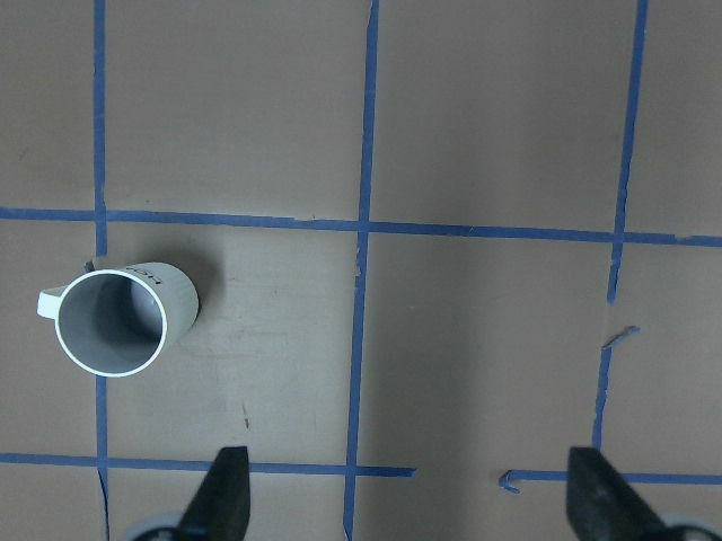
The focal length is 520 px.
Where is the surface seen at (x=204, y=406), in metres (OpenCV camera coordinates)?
(-0.153, 0.129, 0.503)

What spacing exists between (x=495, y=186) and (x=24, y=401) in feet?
1.61

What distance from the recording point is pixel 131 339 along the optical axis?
18.82 inches

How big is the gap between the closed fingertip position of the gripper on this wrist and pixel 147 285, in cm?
29.7

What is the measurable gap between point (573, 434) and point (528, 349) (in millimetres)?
98

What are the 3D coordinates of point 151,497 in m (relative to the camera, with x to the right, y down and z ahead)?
(-0.208, 0.221, 0.511)

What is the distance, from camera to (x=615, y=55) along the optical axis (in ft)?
1.55

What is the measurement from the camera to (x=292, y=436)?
0.51m

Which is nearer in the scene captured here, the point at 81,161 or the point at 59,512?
the point at 81,161

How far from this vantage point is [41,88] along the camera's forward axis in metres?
0.46

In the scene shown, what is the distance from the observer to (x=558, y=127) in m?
0.48

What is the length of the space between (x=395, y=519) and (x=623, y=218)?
0.36m

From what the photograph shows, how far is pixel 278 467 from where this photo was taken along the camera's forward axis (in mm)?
512

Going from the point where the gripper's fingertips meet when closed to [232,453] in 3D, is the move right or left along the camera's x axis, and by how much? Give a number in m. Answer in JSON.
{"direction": "left", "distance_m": 0.047}

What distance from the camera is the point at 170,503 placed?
1.681 ft

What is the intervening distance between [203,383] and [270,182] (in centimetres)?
20.2

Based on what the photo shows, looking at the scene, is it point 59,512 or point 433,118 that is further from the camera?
point 59,512

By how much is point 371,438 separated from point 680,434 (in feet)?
1.00

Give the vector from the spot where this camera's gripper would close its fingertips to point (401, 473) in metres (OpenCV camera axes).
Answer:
(0.024, 0.141, 0.354)

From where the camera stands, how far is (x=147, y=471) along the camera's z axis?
50.9 centimetres

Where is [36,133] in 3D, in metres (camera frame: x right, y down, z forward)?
(-0.294, -0.125, 0.469)

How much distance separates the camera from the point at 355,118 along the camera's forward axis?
473 millimetres

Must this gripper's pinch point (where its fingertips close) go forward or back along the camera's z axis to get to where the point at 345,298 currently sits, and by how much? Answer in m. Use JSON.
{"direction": "forward", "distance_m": 0.333}

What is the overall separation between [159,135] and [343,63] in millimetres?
178
